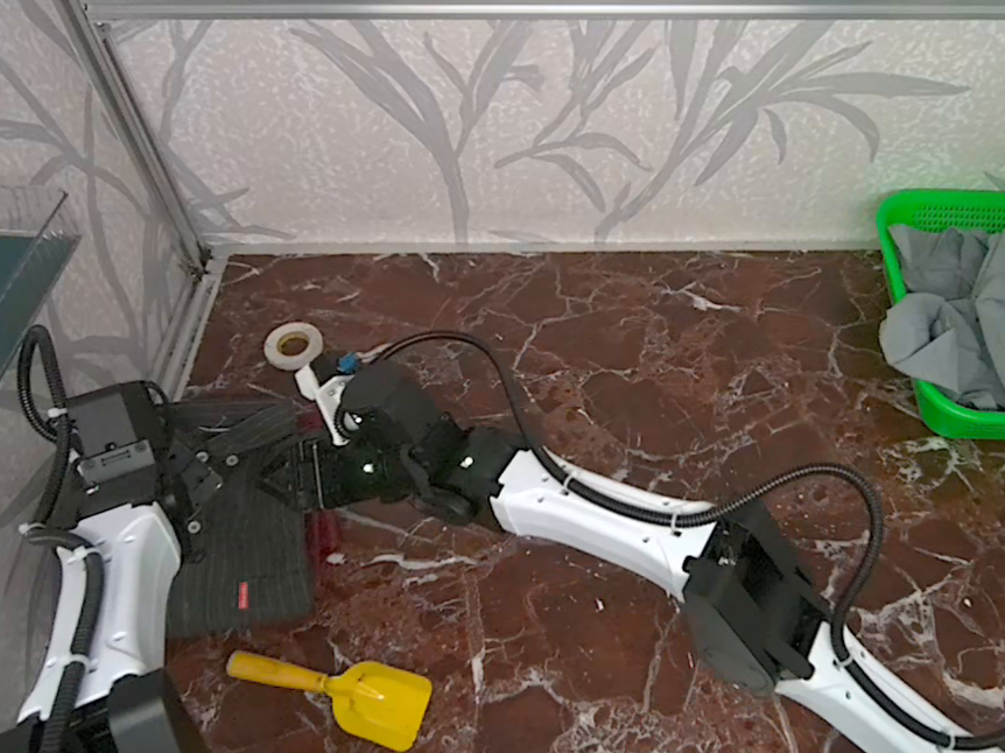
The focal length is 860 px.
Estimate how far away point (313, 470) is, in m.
0.78
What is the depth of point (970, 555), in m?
0.95
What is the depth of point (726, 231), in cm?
127.8
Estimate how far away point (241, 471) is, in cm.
92.7
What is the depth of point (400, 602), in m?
0.92
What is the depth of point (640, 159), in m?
1.18
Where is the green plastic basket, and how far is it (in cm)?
(1000, 332), 104.8 cm
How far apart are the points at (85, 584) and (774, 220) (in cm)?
100.9
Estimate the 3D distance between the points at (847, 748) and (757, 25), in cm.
79.5
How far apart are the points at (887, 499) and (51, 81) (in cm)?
106.4
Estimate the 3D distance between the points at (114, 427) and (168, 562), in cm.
14.2
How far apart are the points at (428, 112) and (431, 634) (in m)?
0.64
